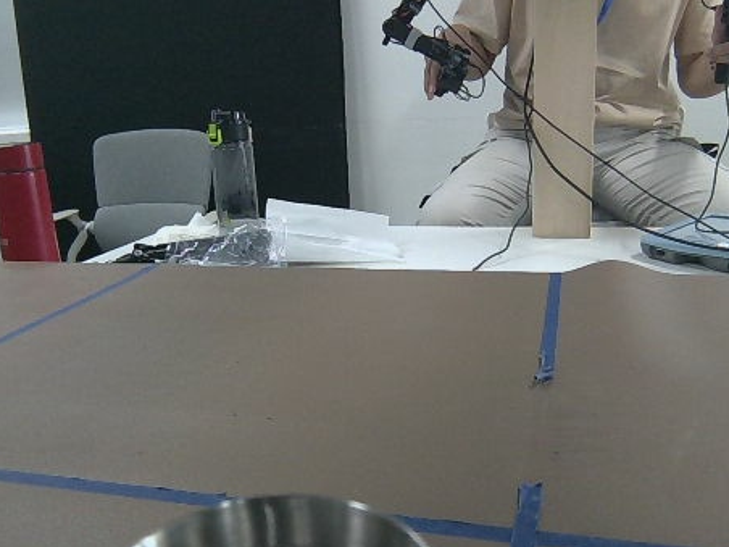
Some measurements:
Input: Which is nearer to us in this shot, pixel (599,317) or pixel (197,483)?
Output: Pixel (197,483)
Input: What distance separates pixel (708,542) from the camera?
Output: About 28.8 centimeters
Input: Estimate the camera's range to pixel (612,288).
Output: About 61.1 centimeters
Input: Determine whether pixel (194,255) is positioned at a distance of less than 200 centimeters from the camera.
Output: Yes
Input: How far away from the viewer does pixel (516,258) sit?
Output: About 113.7 centimeters
